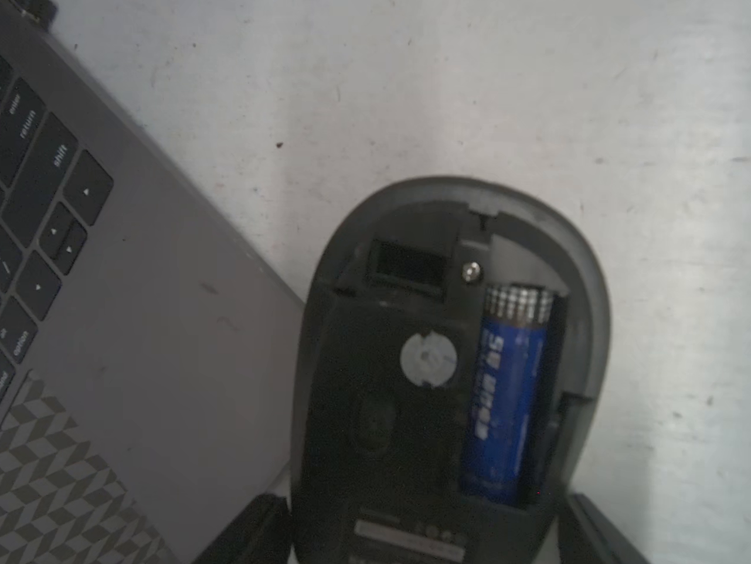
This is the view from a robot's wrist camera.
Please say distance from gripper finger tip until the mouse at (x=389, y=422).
About 1 in straight-line.
